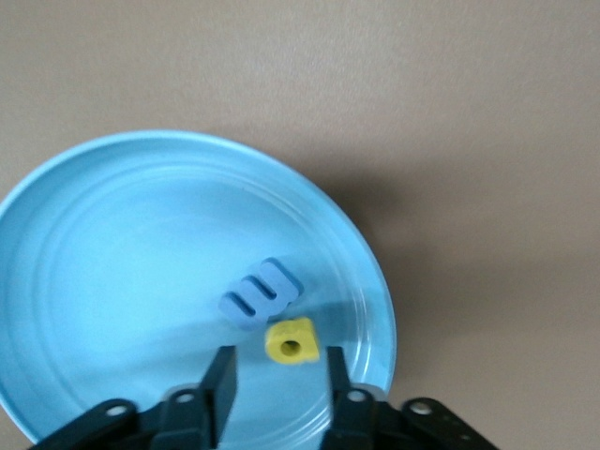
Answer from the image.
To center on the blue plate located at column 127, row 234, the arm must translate left.
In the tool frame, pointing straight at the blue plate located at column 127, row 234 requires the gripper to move up.
